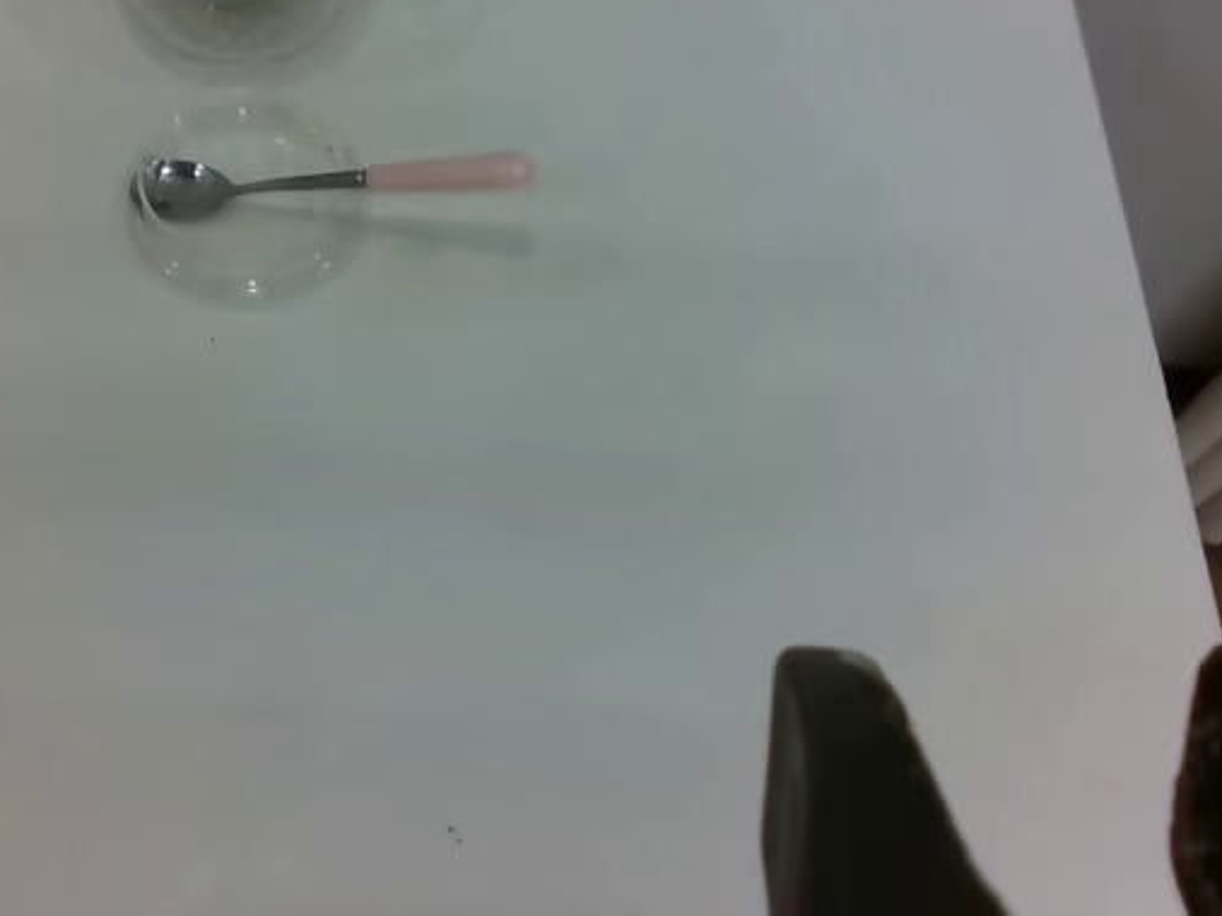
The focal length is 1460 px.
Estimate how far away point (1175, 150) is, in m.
1.083
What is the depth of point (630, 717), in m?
0.454
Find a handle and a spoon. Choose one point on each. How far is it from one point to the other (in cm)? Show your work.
Handle: pixel (492, 169), depth ≈ 53.7 cm
Spoon: pixel (186, 191), depth ≈ 53.3 cm
Offset across the image ≈ 11.2 cm
Depth offset = 53.7 − 53.3 = 0.4 cm
Straight-line distance = √(offset across the image² + depth offset²) = √(11.2² + 0.4²) = 11.2 cm
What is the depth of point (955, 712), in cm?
45.9
